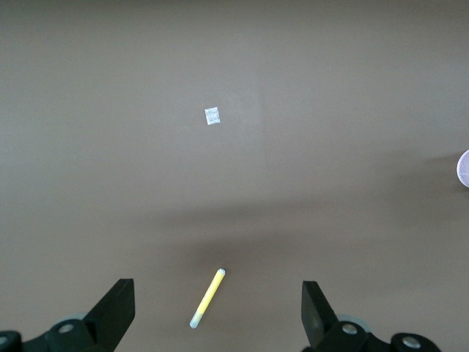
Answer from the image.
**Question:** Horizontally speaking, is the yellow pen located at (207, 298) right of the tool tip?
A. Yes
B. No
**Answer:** B

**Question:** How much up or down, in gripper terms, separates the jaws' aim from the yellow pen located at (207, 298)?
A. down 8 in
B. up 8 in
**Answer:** A

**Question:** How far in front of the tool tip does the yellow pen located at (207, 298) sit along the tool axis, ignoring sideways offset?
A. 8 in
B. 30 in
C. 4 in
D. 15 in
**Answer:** D

